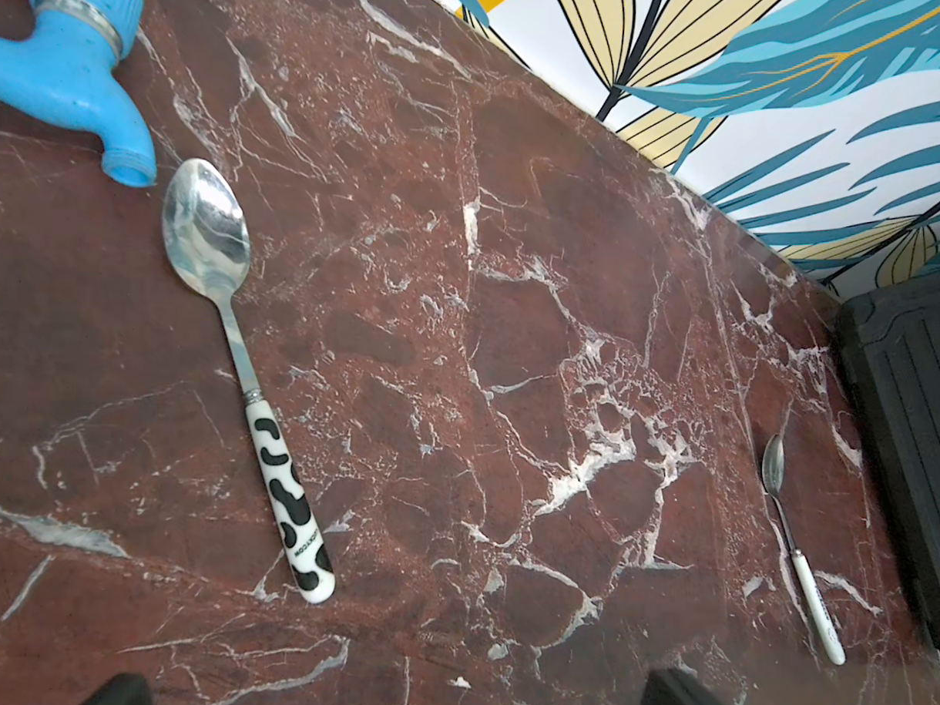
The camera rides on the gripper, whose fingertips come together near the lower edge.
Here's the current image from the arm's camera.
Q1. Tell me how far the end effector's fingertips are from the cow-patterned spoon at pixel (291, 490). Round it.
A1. 13 centimetres

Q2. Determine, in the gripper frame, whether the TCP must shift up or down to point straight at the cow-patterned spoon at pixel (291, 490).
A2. down

